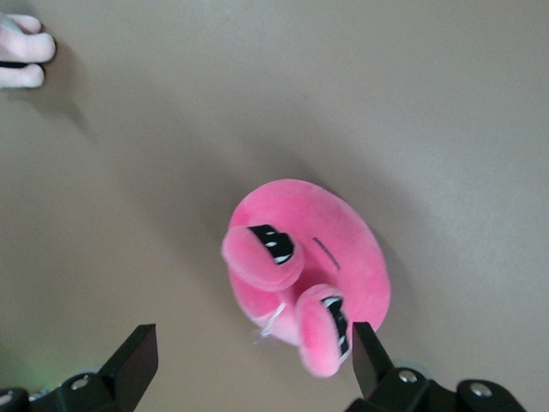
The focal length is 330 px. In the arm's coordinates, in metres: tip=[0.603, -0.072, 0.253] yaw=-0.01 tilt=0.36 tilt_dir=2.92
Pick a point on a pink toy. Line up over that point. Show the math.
Pink toy: pixel (304, 257)
Going straight down, the gripper lands at: (309, 276)
Offset right in the picture ≈ -0.005 m
Offset up in the picture ≈ 0.015 m
Picture right, in the arm's axes = (cos(yaw), sin(yaw)) = (cos(-0.01), sin(-0.01)) = (1.000, -0.010)
Picture up, in the arm's axes = (-sin(yaw), cos(yaw)) = (0.010, 1.000)
Move = offset right × picture right + offset up × picture up = -0.005 × (1.000, -0.010) + 0.015 × (0.010, 1.000) = (-0.005, 0.015) m
New position = tip + move = (0.603, -0.072) + (-0.005, 0.015) = (0.598, -0.057) m
Distance to move = √((-0.005)² + 0.015²) = 0.016 m
Lined up before the move (within 0.02 m)? 0.016 < 0.02, so yes
